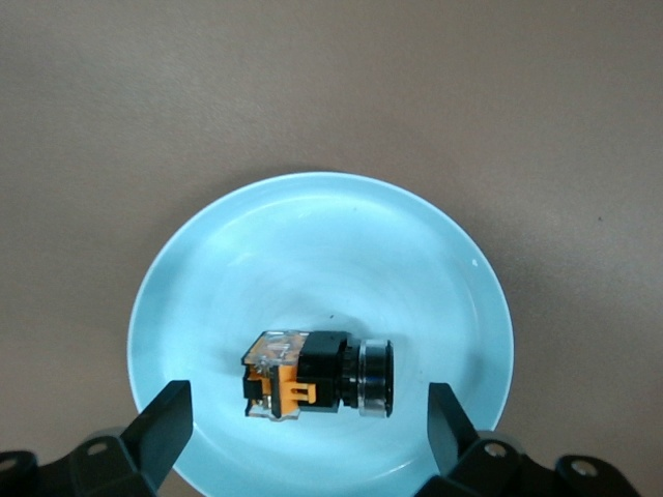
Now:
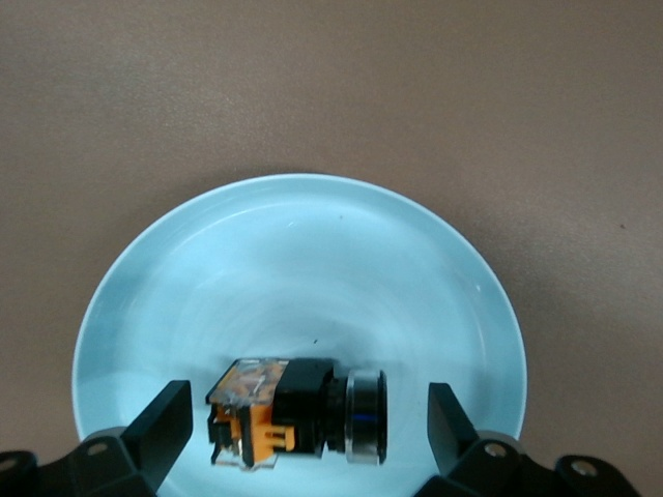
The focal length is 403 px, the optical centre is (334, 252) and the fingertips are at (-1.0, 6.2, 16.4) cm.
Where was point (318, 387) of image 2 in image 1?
[335, 352]
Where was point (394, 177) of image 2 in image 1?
[400, 175]
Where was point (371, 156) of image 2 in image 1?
[381, 157]
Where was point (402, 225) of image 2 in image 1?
[407, 216]
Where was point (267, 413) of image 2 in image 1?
[293, 372]
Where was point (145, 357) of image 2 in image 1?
[187, 328]
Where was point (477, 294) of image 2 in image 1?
[472, 275]
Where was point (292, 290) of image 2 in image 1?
[313, 271]
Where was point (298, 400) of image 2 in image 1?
[319, 362]
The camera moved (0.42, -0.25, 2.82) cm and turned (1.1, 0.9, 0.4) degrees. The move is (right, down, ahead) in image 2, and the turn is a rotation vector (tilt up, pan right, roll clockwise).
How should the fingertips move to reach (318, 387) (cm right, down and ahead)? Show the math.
Same point in image 1: (335, 352)
Lens distortion: small
Corrected for the turn = (335, 352) rotated by (-1.1, -0.9, -0.4) degrees = (329, 360)
Disparity in y = 360 − 387 = -27 px
Pixels from centre = 360 − 252 = 108 px
Depth = (focal length × move down − pixels from centre × move ahead) / disparity = (403 × (-0.25) − 108 × 2.82) / (-27) = (-100.75 − 304.56) / (-27) = -405.31 / (-27) = 15.0 cm
Right of the camera = (x − centre x) × depth / focal length = (318 − 334) × 15.0 / 403 = -0.6 cm
Down from the camera = (y − centre y) × depth / focal length = (387 − 252) × 15.0 / 403 = 5.0 cm
From the fingertips = (right, down, depth) − fingertips = (-0.6, 5.0, 15.0) − (-1.0, 6.2, 16.4) = (0.4, -1.2, -1.4) cm
Would the fingertips close on that exact spot? maybe
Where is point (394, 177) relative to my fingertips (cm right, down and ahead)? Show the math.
Same point in image 1: (400, 175)
Lens distortion: small
Corrected for the turn = (400, 175) rotated by (-1.1, -0.9, -0.4) degrees = (393, 183)
Disparity in y = 183 − 177 = 6 px, too small to triangulate
Depth by eye ≈ 17.0 cm
Right of the camera = (x − centre x) × depth / focal length = (394 − 334) × 17.0 / 403 = 2.5 cm
Down from the camera = (y − centre y) × depth / focal length = (177 − 252) × 17.0 / 403 = -3.2 cm
From the fingertips = (right, down, depth) − fingertips = (2.5, -3.2, 17.0) − (-1.0, 6.2, 16.4) = (3.5, -9.4, 0.6) cm
Would the fingertips close on that exact spot? no
